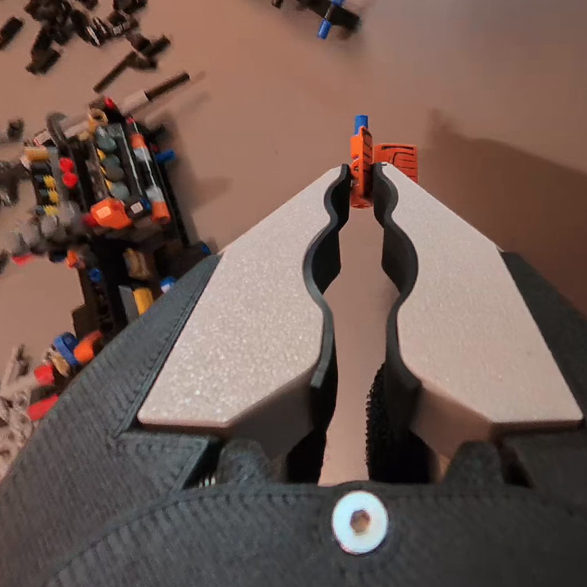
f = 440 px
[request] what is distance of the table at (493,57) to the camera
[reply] about 17.3 cm
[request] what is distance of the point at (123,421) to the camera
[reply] about 7.2 cm
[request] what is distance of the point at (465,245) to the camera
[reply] about 9.2 cm
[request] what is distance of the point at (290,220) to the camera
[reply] about 10.5 cm
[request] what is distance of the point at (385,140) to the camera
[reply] about 19.1 cm
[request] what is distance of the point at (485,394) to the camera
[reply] about 6.7 cm
